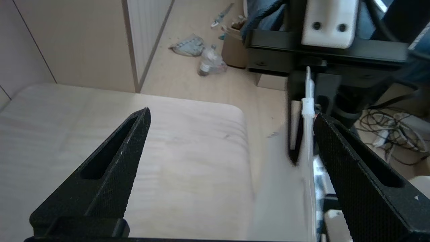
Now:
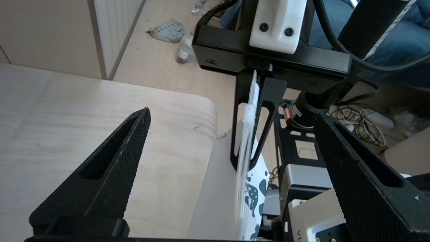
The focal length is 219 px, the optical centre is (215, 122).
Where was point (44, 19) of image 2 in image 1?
[86, 41]
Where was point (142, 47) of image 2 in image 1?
[165, 63]
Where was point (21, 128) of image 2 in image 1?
[66, 141]
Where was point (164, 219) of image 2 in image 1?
[201, 228]
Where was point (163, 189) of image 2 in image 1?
[198, 197]
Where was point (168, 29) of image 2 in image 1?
[189, 44]
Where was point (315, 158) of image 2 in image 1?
hidden
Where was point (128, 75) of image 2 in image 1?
[154, 90]
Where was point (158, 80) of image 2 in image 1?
[182, 93]
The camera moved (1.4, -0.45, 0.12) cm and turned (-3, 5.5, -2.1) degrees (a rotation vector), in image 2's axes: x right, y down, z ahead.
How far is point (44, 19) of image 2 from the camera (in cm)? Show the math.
In image 1: (86, 41)
Lens distortion: small
With the camera's turn undone = (86, 41) rotated by (3, -5.5, 2.1) degrees = (56, 16)
Shift in x = 56 − 44 = 12 px
Pixels from centre = 56 − 215 = -159 px
Depth = (focal length × move right − pixels from centre × move ahead) / shift = (219 × 1.4 − (-159) × 0.12) / 12 = (306.6 − (-19.08)) / 12 = 325.68 / 12 = 27.1 cm
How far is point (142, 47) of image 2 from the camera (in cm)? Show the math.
In image 1: (165, 63)
Lens distortion: small
With the camera's turn undone = (165, 63) rotated by (3, -5.5, 2.1) degrees = (144, 46)
Shift in x = 144 − 142 = 2 px, too small to triangulate
Depth ≈ 144.1 cm
